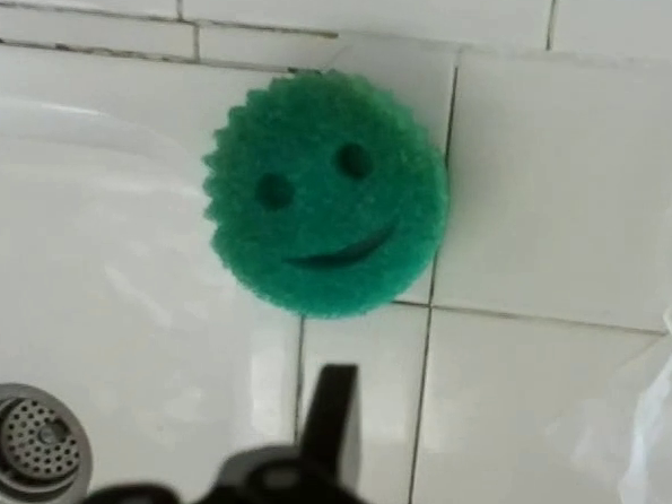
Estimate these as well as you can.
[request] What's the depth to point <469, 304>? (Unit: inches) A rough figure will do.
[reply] 14 in
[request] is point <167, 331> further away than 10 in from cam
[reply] Yes
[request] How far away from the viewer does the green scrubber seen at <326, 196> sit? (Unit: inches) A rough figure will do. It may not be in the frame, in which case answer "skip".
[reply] 13 in
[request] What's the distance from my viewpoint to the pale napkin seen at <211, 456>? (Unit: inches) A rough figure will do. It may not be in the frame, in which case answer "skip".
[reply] skip
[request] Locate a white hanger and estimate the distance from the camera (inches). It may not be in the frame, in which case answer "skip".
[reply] skip
